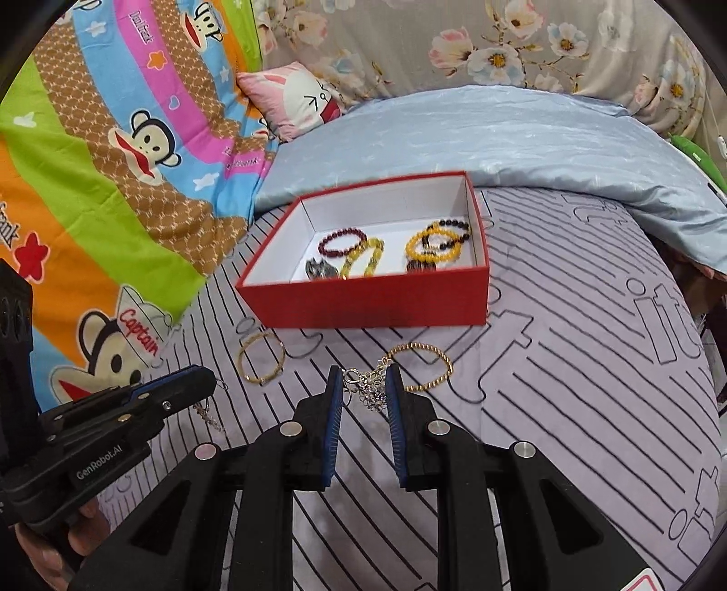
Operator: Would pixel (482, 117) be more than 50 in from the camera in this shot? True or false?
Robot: False.
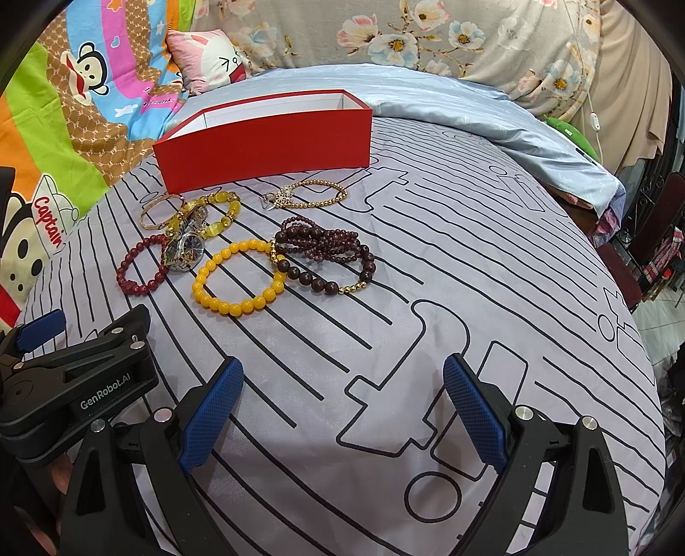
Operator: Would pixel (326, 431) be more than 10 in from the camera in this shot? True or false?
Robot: False.
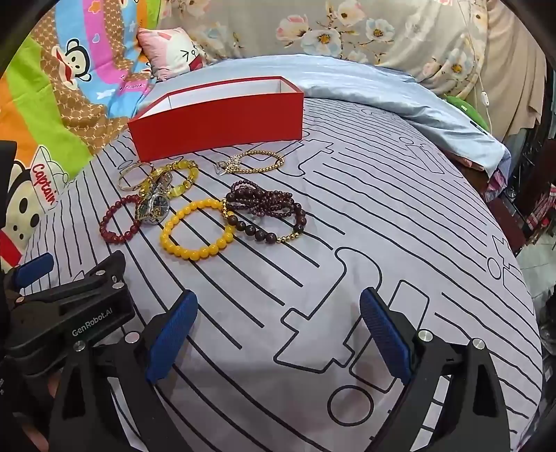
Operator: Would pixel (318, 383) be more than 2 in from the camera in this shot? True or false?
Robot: True.
